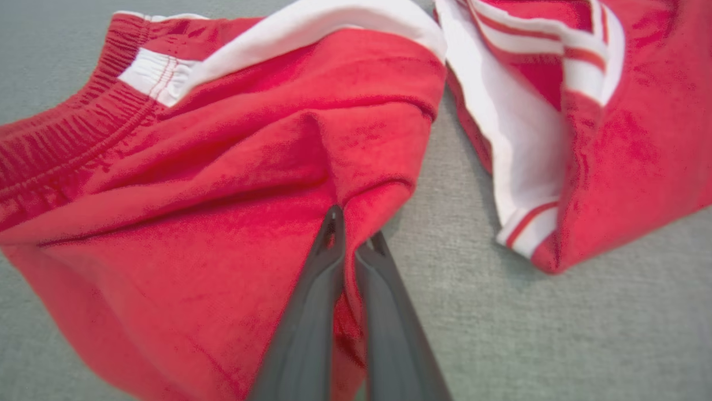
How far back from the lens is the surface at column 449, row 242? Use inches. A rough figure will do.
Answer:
4 in
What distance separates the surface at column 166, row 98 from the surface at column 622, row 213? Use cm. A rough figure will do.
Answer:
19 cm
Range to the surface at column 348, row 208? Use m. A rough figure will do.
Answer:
0.09 m
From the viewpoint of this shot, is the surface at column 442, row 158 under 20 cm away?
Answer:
yep
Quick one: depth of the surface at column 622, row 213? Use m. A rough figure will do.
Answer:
0.10 m
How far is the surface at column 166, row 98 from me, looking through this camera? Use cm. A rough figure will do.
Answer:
13 cm
